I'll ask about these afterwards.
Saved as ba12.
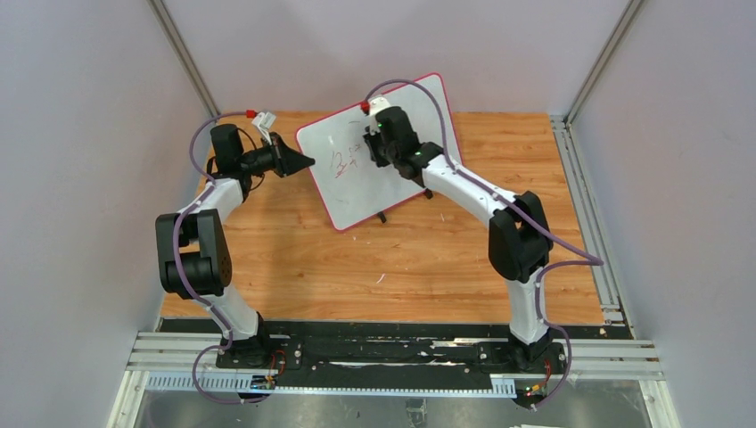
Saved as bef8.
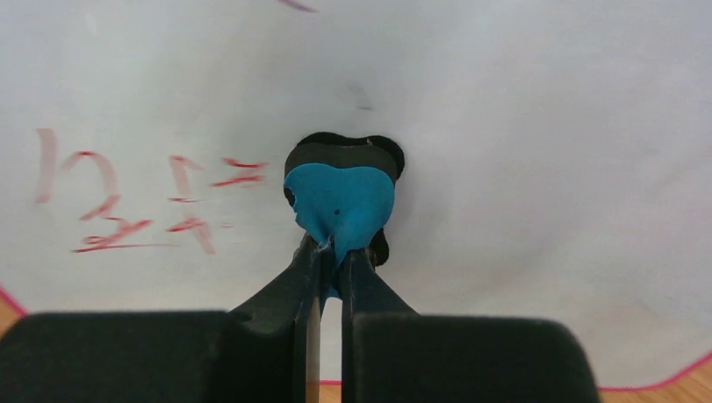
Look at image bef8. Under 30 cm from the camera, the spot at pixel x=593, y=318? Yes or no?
yes
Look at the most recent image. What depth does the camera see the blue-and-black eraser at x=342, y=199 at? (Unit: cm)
11.8 cm
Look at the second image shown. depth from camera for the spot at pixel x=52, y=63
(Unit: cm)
10.8 cm
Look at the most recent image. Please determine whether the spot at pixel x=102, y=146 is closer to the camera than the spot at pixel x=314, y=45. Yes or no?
no
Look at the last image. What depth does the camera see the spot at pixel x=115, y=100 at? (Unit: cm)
11.7 cm
